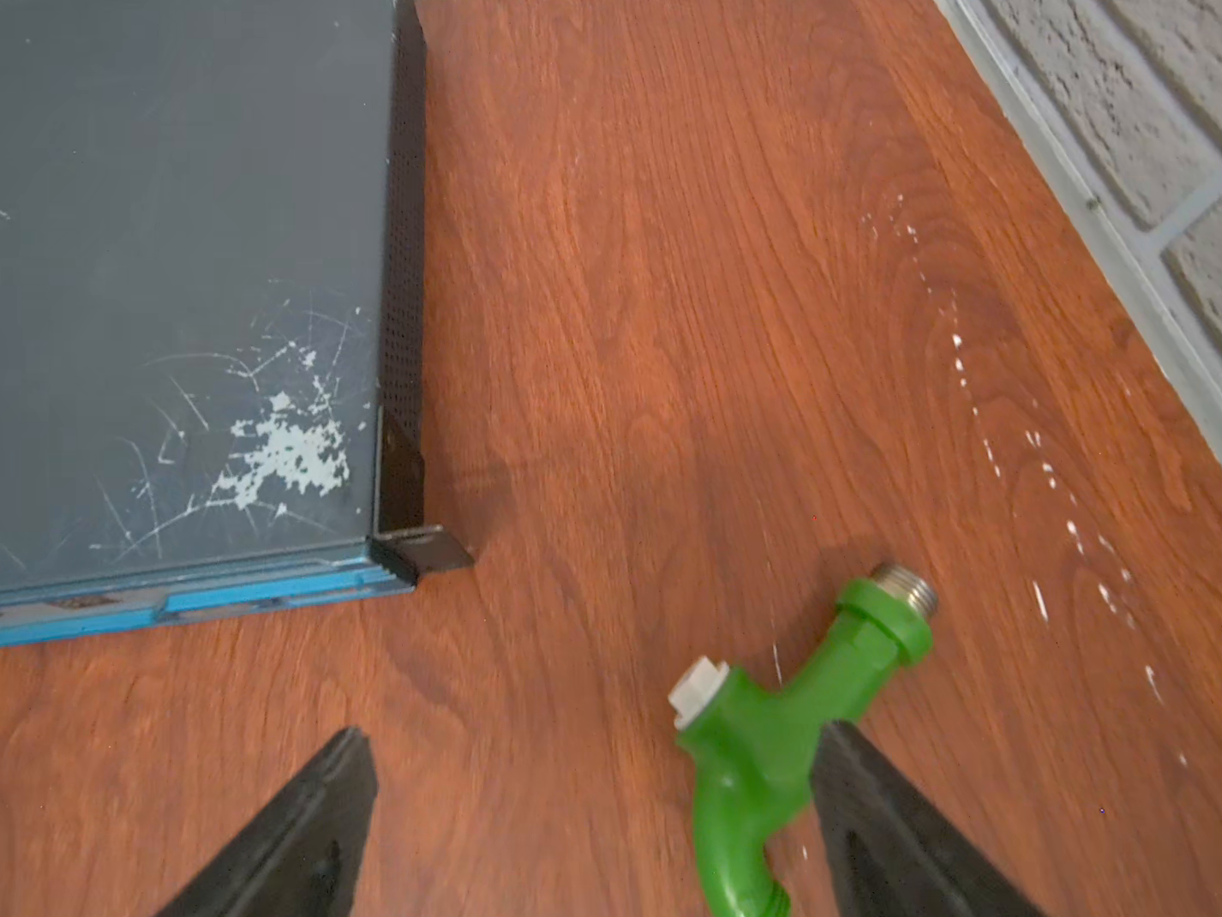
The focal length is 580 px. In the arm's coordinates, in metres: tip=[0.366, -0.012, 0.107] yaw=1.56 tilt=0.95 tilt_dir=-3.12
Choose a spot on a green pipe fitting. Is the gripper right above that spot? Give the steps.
Green pipe fitting: at (747, 734)
Where the gripper would land: (621, 766)
Error right in the picture ~ 0.037 m
Error up in the picture ~ 0.007 m
Picture right, in the arm's axes = (cos(yaw), sin(yaw)) = (cos(1.56), sin(1.56)) = (0.011, 1.000)
Picture up, in the arm's axes = (-sin(yaw), cos(yaw)) = (-1.000, 0.011)
Move = error right * picture right + error up * picture up = 0.037 * (0.011, 1.000) + 0.007 * (-1.000, 0.011) = (-0.007, 0.037) m
Target = tip + move = (0.366, -0.012) + (-0.007, 0.037) = (0.359, 0.025) m
Length of the move = sqrt((-0.007)**2 + 0.037**2) = 0.038 m
Lined up (within 0.02 m)? 0.038 >= 0.02, so no
